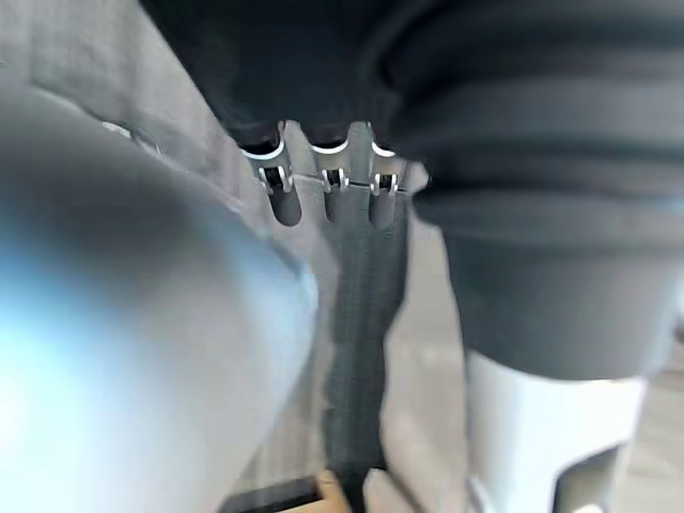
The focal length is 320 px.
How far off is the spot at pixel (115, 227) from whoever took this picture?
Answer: Around 10.0 cm
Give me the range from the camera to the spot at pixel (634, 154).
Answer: Around 4.5 cm
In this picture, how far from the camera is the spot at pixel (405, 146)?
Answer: Around 6.2 cm
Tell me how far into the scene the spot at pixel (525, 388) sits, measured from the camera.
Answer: Around 6.3 cm
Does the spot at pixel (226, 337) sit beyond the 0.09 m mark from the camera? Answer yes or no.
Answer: Yes
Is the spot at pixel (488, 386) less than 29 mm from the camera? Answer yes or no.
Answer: No
